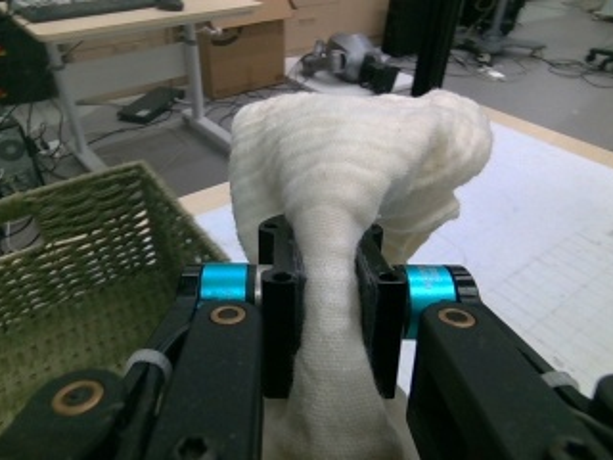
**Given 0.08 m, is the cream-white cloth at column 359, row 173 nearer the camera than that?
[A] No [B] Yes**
A

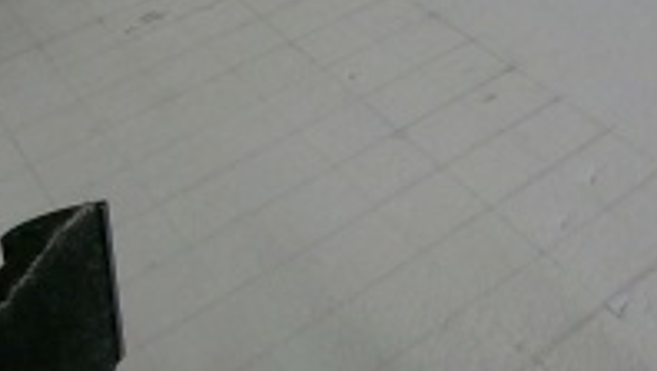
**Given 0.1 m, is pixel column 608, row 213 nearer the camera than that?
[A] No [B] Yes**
A

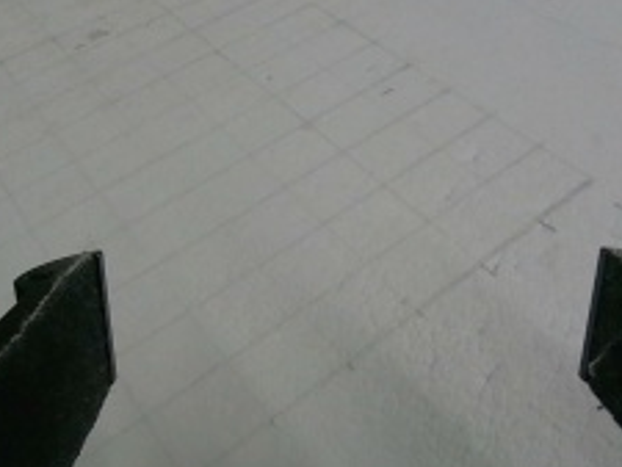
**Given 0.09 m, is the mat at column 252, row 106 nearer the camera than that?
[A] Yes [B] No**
B

